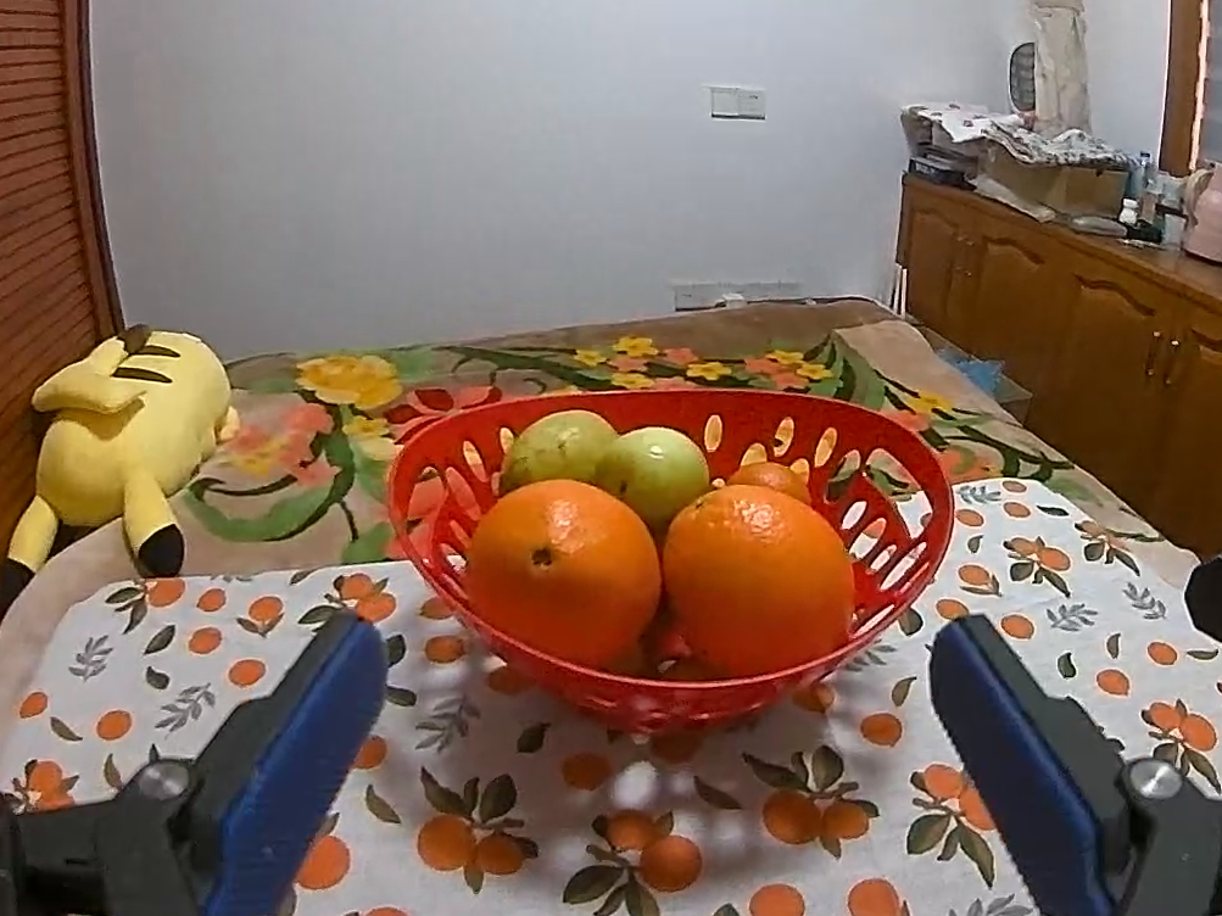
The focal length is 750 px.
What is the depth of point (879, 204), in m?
2.367
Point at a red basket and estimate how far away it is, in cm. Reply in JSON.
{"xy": [447, 462], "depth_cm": 36.1}
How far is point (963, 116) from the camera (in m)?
2.012
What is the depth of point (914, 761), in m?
0.302
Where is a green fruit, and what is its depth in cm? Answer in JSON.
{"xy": [569, 440], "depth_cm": 36.1}
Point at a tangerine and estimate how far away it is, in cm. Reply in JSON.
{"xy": [562, 567], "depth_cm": 25.9}
